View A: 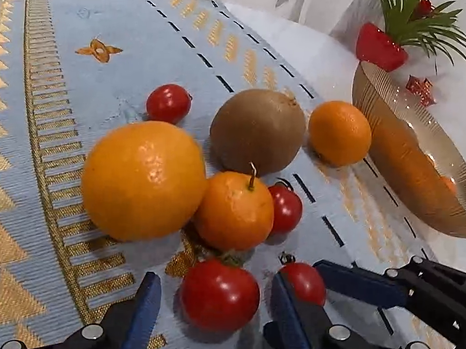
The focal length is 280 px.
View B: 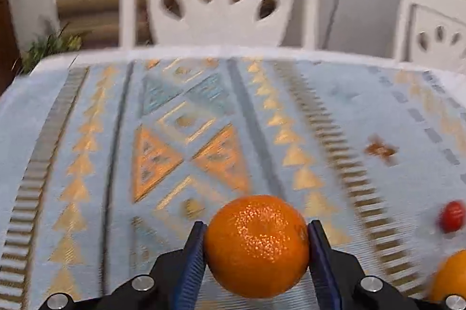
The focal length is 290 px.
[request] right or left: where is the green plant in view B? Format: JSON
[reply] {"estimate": "left"}
